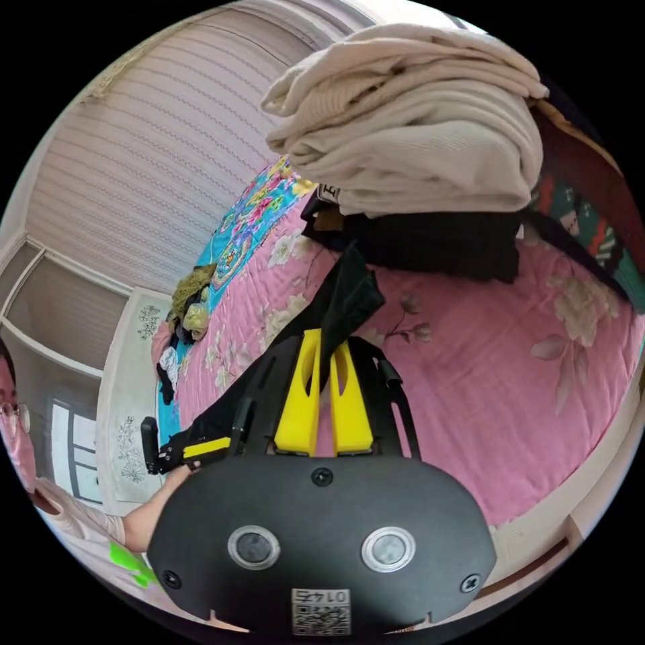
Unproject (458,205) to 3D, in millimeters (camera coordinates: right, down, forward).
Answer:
(124, -110, 120)

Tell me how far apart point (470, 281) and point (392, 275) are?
0.119 meters

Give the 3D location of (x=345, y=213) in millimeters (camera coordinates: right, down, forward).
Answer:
(38, -168, 246)

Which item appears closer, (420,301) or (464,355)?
(464,355)

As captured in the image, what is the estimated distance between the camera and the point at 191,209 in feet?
3.945

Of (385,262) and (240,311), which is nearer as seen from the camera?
(385,262)

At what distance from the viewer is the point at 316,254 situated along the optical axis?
395mm

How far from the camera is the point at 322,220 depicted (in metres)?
0.313

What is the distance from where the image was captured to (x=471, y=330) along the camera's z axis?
181 mm

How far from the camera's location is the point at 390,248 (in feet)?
0.828

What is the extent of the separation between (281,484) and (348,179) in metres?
0.245

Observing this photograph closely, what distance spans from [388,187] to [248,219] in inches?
36.12

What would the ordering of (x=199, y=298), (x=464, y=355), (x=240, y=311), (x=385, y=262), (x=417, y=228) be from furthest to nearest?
1. (x=199, y=298)
2. (x=240, y=311)
3. (x=385, y=262)
4. (x=417, y=228)
5. (x=464, y=355)

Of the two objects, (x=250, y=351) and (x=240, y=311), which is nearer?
(x=250, y=351)

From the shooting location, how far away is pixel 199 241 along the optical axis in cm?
144.0

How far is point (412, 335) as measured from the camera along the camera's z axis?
0.738ft

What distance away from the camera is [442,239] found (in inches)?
7.39

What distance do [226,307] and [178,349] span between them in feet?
2.450

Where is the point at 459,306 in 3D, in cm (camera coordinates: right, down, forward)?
(17.5, -2.6, 19.7)

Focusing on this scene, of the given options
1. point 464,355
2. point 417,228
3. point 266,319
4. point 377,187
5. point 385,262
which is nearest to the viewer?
point 377,187

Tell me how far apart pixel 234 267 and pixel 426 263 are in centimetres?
72.5

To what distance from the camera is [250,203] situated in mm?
927

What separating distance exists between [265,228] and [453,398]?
2.482 ft
